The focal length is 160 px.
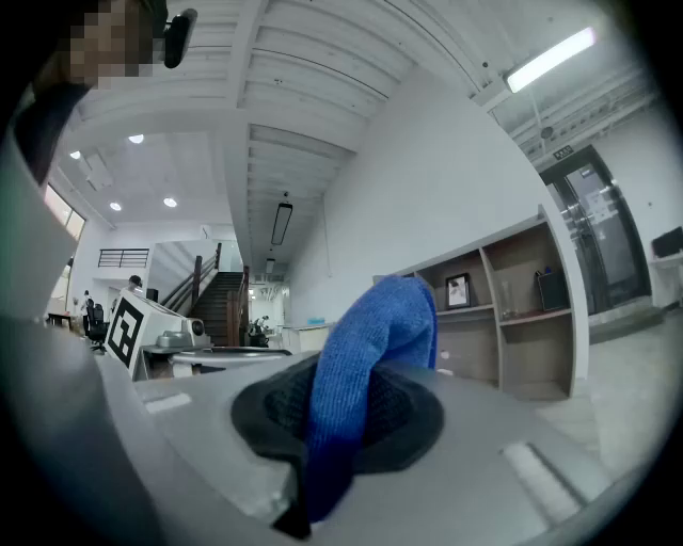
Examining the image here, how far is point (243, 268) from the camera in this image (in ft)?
13.122

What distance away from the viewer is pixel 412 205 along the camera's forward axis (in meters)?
0.931

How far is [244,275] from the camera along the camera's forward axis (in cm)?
386.7

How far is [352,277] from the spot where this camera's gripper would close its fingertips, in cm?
144.1

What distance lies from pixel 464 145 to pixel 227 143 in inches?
77.53

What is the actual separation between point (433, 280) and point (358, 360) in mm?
853

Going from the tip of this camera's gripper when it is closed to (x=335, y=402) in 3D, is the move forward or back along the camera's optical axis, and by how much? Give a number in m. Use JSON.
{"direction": "back", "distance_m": 0.037}

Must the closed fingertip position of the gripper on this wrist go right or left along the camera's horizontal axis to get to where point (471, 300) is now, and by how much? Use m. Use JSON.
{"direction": "right", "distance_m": 0.571}

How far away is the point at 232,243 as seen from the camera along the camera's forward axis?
16.417 ft

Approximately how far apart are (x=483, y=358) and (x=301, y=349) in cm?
136.2

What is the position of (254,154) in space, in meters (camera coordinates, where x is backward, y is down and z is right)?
(-1.481, -1.400, -1.033)

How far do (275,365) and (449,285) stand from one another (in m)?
0.818

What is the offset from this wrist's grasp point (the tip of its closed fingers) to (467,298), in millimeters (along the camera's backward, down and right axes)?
(-478, 51, 541)

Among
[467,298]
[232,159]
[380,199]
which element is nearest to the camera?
[467,298]

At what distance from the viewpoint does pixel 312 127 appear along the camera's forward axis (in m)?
1.233

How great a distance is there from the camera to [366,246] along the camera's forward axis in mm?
1365

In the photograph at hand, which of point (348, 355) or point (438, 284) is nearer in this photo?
point (348, 355)

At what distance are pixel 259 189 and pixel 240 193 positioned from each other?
302 millimetres

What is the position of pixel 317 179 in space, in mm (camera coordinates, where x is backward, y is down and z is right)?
(-2051, -1322, -359)

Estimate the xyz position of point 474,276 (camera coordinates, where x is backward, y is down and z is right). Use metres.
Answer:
(-0.598, 0.013, 0.582)

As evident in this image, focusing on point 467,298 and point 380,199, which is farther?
point 380,199

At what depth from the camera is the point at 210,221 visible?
3501 millimetres

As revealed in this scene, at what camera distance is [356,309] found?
9.3 centimetres

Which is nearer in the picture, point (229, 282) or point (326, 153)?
point (326, 153)

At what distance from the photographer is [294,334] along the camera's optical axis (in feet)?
5.226

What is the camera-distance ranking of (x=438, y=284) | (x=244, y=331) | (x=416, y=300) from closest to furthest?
(x=416, y=300) → (x=438, y=284) → (x=244, y=331)

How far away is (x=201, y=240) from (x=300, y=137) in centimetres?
475.5
